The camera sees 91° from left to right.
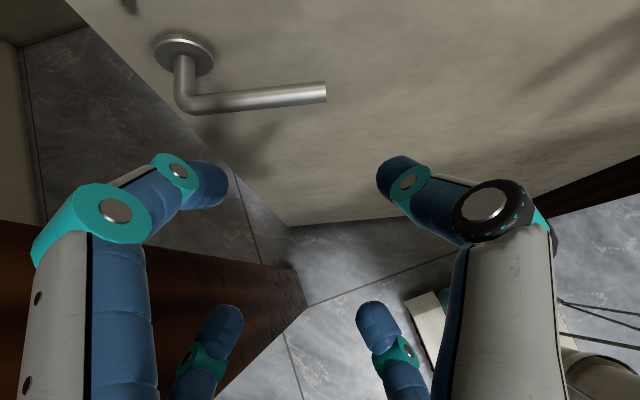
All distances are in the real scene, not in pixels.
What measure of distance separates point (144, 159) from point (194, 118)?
1.137 meters

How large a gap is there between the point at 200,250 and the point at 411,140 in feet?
3.308

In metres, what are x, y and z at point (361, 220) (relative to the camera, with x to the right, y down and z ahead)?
(0.164, 0.081, 1.254)

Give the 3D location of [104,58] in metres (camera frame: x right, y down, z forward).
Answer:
(-1.022, -0.671, 1.506)

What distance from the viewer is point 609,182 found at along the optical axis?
0.832 m

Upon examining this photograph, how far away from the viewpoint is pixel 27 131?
1435 mm

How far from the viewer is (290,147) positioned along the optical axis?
20.36 inches

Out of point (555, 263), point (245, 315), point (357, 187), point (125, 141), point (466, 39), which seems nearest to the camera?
point (466, 39)

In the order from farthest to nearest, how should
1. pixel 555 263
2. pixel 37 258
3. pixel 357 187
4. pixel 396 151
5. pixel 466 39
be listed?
pixel 555 263
pixel 357 187
pixel 396 151
pixel 466 39
pixel 37 258

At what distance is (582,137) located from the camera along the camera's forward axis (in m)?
0.585

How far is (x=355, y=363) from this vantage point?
113.3cm

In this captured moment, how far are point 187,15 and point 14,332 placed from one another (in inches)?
9.28

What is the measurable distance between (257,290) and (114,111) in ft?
4.335

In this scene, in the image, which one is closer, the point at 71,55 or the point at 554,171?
the point at 554,171

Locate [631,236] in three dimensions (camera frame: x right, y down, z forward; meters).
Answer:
(1.160, 0.136, 1.183)

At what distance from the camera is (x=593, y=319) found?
1124 millimetres

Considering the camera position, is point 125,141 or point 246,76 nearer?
point 246,76

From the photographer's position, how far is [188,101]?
0.270m

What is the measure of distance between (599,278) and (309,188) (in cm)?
115.8

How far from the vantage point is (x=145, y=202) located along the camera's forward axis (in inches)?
2.70

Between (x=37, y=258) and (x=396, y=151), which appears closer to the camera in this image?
(x=37, y=258)

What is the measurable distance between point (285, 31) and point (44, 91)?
1.775 metres

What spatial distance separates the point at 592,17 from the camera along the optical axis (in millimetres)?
292
